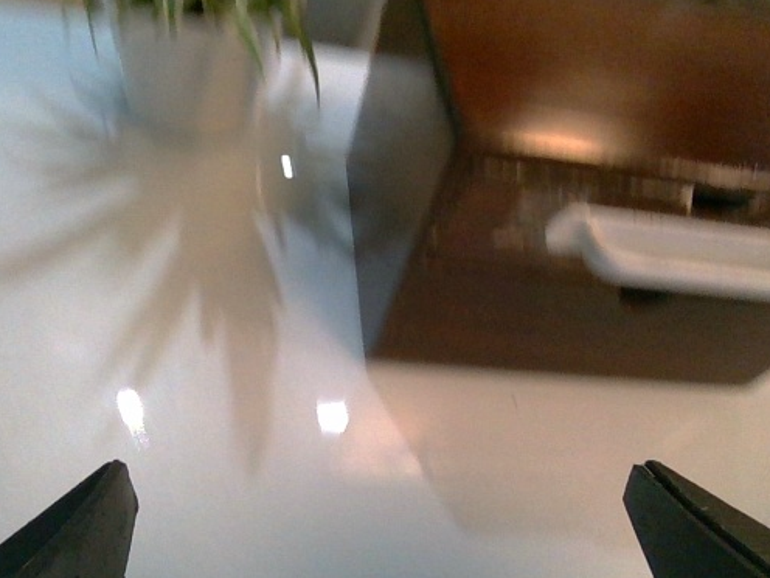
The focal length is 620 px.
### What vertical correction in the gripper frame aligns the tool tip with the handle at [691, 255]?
In the gripper's frame, the vertical correction needed to align with the handle at [691, 255] is 0.068 m down.

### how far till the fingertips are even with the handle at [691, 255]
The gripper's remaining advance to be level with the handle at [691, 255] is 0.273 m.

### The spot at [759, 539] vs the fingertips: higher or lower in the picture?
In the picture, the spot at [759, 539] appears lower than the fingertips.

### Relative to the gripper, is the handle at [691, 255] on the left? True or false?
False.

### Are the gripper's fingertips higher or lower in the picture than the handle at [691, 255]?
In the picture, the gripper's fingertips appear lower than the handle at [691, 255].

